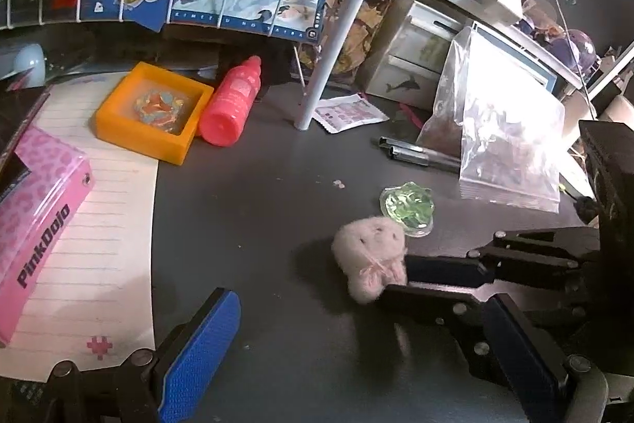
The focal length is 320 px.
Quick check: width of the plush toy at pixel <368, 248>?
~4.1 cm
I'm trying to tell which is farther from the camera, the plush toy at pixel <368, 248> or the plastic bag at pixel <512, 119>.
the plastic bag
